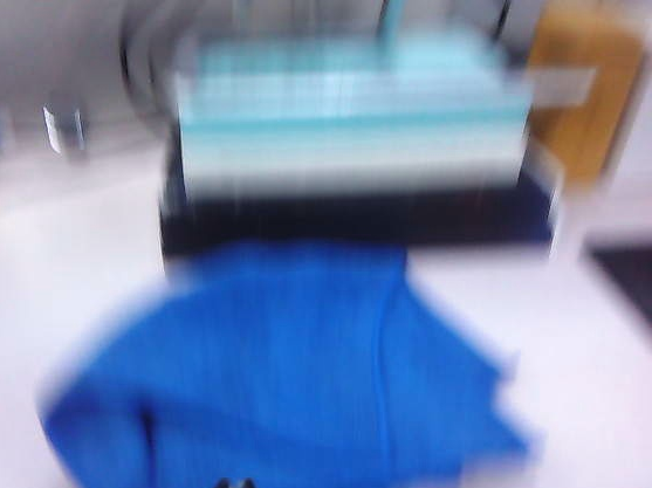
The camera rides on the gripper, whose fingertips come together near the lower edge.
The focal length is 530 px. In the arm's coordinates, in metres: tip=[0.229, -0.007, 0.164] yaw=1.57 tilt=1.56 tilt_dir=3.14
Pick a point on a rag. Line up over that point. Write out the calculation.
Rag: pixel (301, 386)
Where the gripper would land: below the image
Error right in the image ≈ 0.009 m
Error up in the image ≈ 0.153 m
Image right, in the arm's axes = (cos(yaw), sin(yaw)) = (cos(1.57), sin(1.57)) = (0.001, 1.000)
Image up, in the arm's axes = (-sin(yaw), cos(yaw)) = (-1.000, 0.001)
Move = error right * image right + error up * image up = 0.009 * (0.001, 1.000) + 0.153 * (-1.000, 0.001) = (-0.153, 0.009) m
Target = tip + move = (0.229, -0.007) + (-0.153, 0.009) = (0.076, 0.002) m
Distance to move = sqrt((-0.153)^2 + 0.009^2) = 0.153 m
Lined up before the move (within 0.02 m)? 0.153 >= 0.02, so no
